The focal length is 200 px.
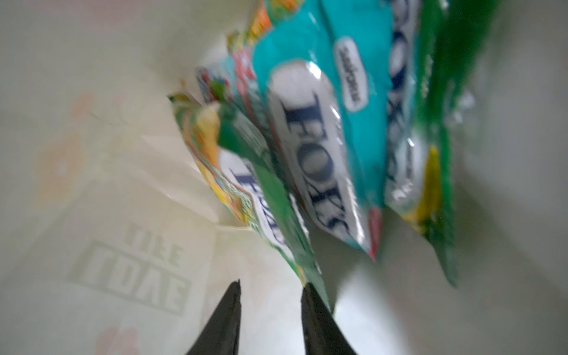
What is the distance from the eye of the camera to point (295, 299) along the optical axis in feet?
0.611

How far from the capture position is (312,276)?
0.098 metres

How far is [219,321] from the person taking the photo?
0.069 m

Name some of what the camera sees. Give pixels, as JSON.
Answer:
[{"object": "green packet", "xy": [270, 221]}, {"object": "teal packet", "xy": [322, 138]}]
